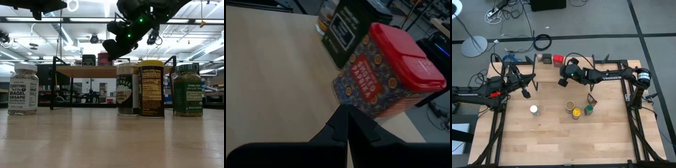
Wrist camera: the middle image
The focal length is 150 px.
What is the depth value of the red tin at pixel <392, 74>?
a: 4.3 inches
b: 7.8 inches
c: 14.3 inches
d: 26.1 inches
a
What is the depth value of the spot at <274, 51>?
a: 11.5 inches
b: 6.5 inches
b
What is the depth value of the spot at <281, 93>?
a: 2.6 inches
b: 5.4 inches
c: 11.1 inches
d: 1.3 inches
b
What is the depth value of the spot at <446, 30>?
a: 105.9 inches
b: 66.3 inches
b
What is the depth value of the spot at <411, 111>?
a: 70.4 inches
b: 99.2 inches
a
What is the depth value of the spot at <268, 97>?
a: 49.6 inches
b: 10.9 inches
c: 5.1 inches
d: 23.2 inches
c
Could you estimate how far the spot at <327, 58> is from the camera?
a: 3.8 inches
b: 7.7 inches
b
